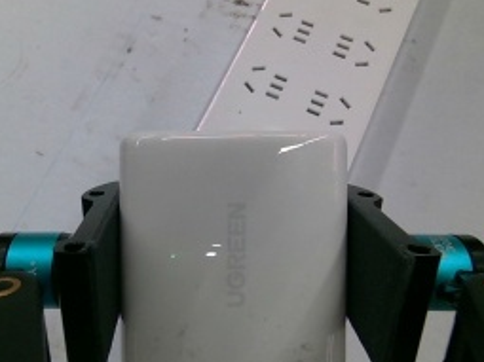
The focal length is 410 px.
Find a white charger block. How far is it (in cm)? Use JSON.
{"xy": [232, 196], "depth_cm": 8.9}
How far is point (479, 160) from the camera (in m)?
0.252
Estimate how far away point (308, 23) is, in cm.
25.1
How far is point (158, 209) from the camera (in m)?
0.090
